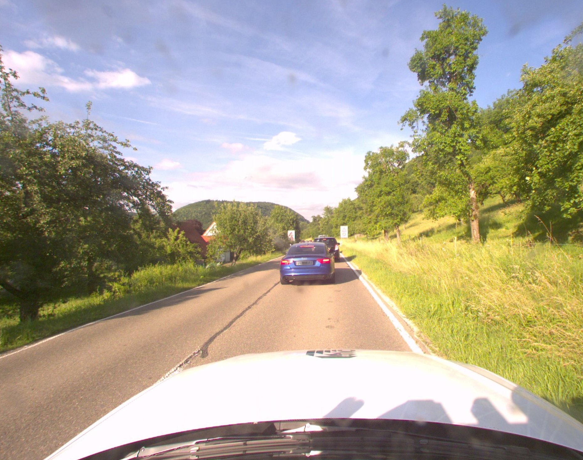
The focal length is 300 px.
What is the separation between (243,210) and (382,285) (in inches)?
926

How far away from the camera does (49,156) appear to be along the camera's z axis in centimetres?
993

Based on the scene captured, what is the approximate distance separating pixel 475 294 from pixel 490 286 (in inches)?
49.3

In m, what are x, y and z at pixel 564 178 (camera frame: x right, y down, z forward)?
(6.58, -1.22, 6.54)

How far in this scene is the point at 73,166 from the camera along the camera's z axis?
993 centimetres

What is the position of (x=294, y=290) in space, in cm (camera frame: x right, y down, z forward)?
(16, 176, 890)

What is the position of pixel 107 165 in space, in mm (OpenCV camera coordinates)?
(-6301, -2224, 11454)

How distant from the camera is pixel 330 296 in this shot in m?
7.59

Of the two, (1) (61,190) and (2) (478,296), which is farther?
(1) (61,190)

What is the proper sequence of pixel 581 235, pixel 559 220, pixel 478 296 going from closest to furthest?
pixel 478 296 < pixel 581 235 < pixel 559 220

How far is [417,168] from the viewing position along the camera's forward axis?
505 inches

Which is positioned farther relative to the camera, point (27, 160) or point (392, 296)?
point (27, 160)

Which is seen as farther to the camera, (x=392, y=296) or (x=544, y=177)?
(x=544, y=177)

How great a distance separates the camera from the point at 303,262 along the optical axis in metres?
9.39

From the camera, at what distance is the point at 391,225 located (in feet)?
78.1

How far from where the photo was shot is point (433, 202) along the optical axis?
23.3 metres

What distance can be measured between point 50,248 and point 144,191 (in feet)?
10.7

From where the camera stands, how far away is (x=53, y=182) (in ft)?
32.5

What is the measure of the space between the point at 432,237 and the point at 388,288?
2044 centimetres

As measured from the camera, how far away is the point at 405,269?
9.76 meters

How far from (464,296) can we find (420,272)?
399cm

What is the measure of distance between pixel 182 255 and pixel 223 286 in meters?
18.7

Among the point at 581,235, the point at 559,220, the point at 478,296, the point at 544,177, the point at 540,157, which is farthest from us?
the point at 559,220
